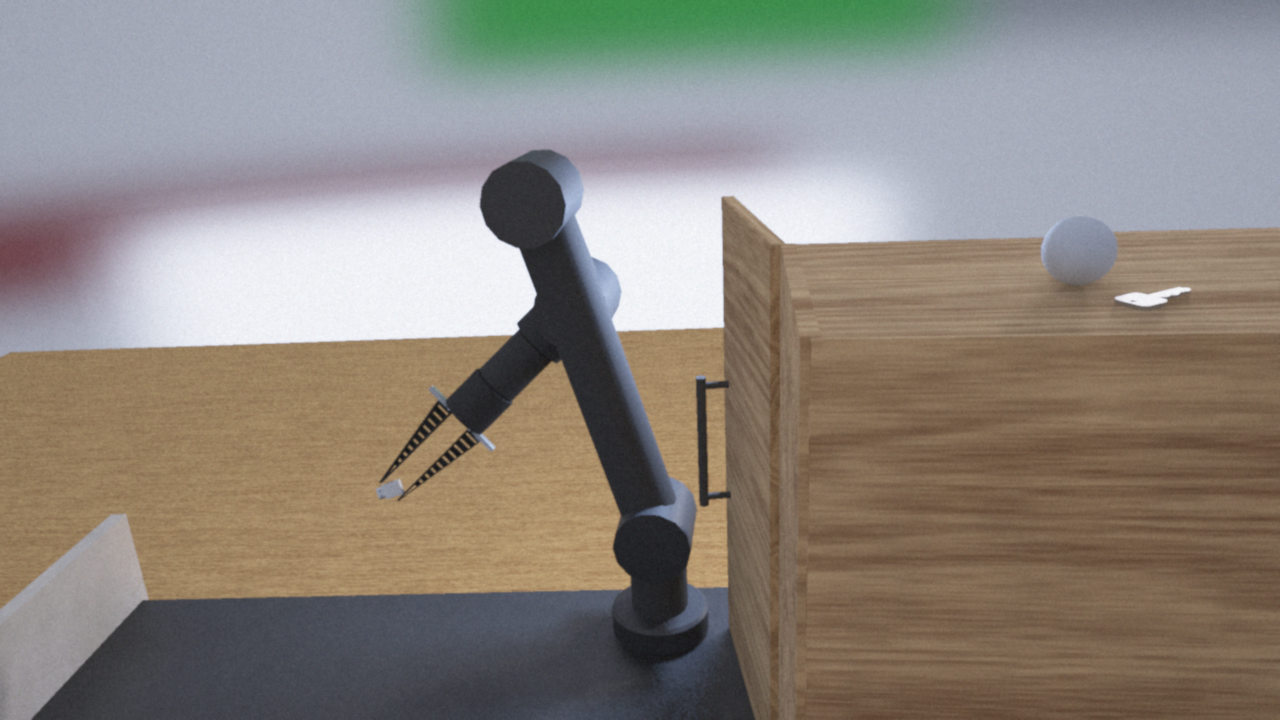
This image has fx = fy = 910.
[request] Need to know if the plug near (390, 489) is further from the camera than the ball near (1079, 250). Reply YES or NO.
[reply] YES
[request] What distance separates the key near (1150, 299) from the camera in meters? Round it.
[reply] 0.52 m
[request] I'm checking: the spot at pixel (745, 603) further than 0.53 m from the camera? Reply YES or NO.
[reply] YES
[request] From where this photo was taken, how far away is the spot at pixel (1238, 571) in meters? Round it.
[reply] 0.52 m
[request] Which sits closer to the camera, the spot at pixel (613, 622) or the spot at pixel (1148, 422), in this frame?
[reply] the spot at pixel (1148, 422)
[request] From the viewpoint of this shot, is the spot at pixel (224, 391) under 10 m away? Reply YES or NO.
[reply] YES
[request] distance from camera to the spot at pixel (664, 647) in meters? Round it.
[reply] 1.07 m
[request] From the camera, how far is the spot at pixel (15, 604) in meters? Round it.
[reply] 1.02 m
